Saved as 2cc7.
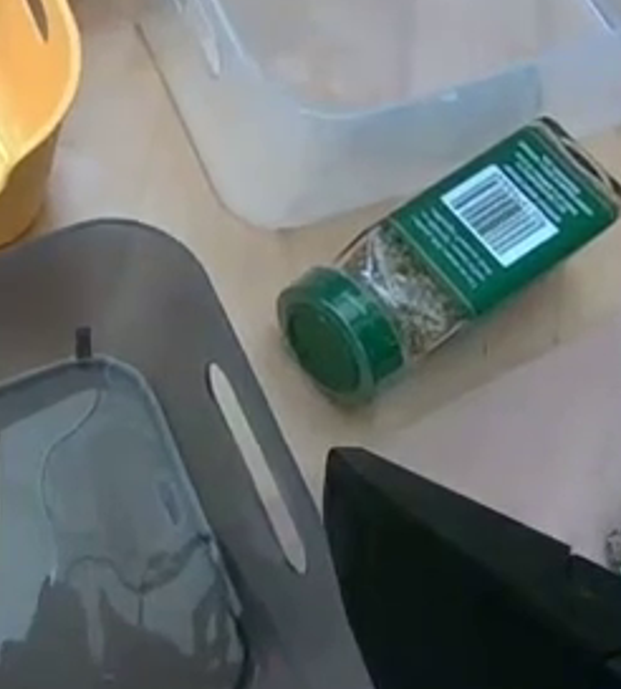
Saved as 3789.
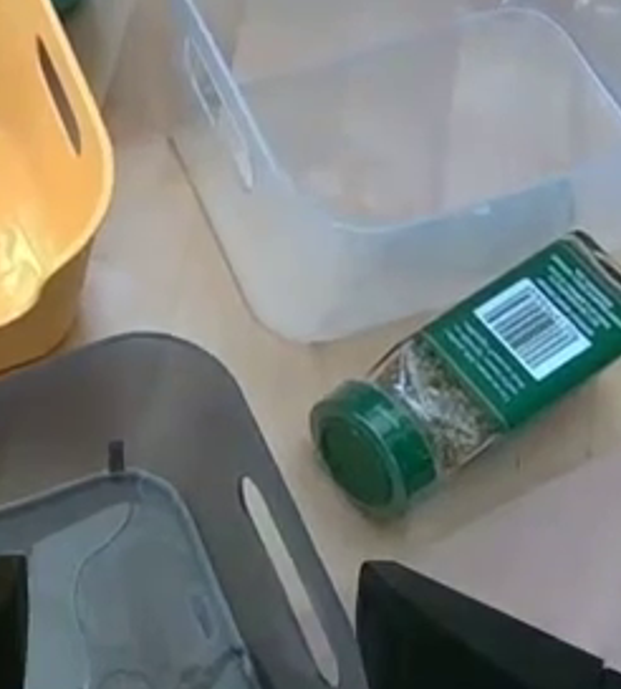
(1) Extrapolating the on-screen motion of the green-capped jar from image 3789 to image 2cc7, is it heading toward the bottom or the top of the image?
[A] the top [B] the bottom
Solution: [A] the top
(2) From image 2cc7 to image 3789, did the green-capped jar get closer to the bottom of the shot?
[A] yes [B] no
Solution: [A] yes
